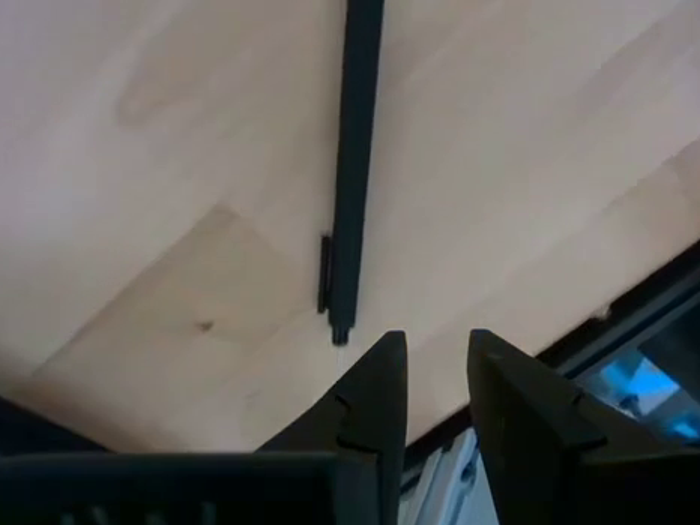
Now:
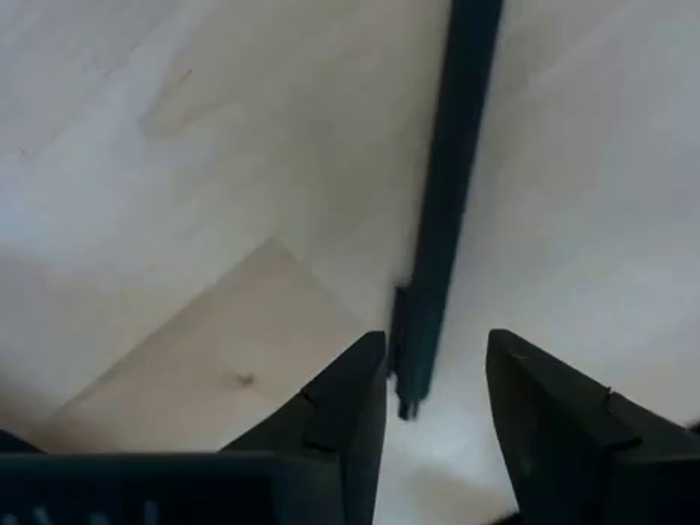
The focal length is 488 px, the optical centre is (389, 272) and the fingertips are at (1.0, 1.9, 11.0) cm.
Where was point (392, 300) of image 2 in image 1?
[319, 246]
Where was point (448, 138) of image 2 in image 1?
[351, 118]
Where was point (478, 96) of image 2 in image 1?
[372, 89]
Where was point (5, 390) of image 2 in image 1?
out of view
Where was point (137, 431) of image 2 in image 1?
[110, 382]
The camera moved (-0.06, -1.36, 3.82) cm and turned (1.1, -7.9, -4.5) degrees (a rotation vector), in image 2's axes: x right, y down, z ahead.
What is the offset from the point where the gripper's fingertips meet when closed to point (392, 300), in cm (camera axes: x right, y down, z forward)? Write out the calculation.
In image 1: (319, 246)
Lens distortion: small
Corrected for the turn = (319, 246) rotated by (-1.1, 7.9, 4.5) degrees = (389, 253)
Parallax in y = 253 - 300 = -47 px
Pixels from centre = 253 - 272 = -19 px
Depth = (focal length * move down - pixels from centre * move ahead) / parallax = (488 * (-1.36) - (-19) * 3.82) / (-47) = (-663.68 - (-72.58)) / (-47) = -591.1 / (-47) = 12.6 cm
Right of the camera = (x - centre x) * depth / focal length = (392 - 389) * 12.6 / 488 = 0.1 cm
Down from the camera = (y - centre y) * depth / focal length = (300 - 272) * 12.6 / 488 = 0.7 cm
From the fingertips = (right, down, depth) - fingertips = (0.1, 0.7, 12.6) - (1.0, 1.9, 11.0) = (-0.9, -1.2, 1.6) cm
Between the fingers? no
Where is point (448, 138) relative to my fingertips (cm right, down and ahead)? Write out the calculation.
In image 1: (351, 118)
Lens distortion: small
Corrected for the turn = (351, 118) rotated by (-1.1, 7.9, 4.5) degrees = (430, 128)
Parallax in x = 430 - 448 = -18 px
Pixels from centre = 430 - 389 = 41 px
Depth = (focal length * move right - pixels from centre * move ahead) / parallax = (488 * (-0.06) - 41 * 3.82) / (-18) = (-29.28 - 156.62) / (-18) = -185.9 / (-18) = 10.3 cm
Right of the camera = (x - centre x) * depth / focal length = (448 - 389) * 10.3 / 488 = 1.2 cm
Down from the camera = (y - centre y) * depth / focal length = (138 - 272) * 10.3 / 488 = -2.8 cm
From the fingertips = (right, down, depth) - fingertips = (1.2, -2.8, 10.3) - (1.0, 1.9, 11.0) = (0.2, -4.7, -0.7) cm
Between the fingers? no
